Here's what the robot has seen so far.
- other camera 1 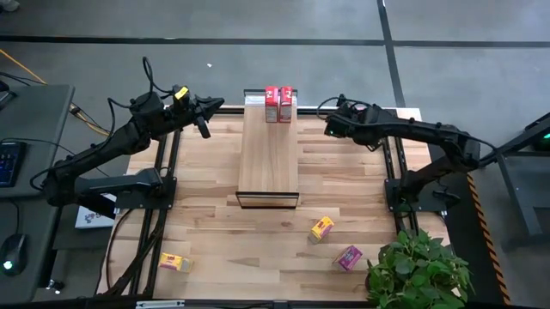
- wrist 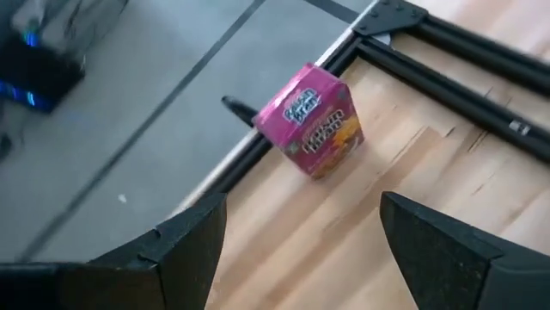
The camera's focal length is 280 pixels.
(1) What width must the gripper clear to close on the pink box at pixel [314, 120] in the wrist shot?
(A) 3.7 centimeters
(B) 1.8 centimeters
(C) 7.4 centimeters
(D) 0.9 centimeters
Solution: C
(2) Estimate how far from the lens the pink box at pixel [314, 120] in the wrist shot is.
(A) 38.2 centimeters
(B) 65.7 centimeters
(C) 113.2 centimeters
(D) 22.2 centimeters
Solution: D
